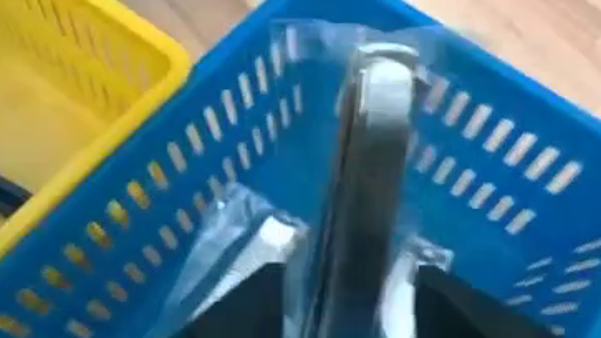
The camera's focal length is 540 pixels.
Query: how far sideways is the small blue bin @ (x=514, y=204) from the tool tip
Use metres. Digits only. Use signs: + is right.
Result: 0.052
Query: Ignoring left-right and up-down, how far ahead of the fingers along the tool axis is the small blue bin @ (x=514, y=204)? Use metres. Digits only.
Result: 0.057
